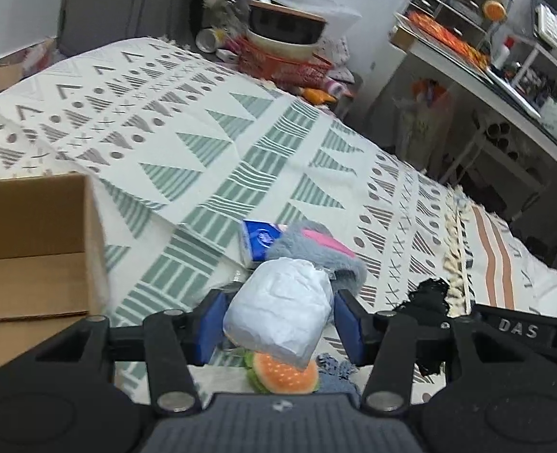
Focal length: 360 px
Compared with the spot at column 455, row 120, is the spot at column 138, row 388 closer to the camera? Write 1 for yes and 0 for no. 1
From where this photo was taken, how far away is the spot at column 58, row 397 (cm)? approx. 5.5cm
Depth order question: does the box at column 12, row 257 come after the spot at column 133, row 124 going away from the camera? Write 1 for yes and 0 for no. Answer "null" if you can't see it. 0
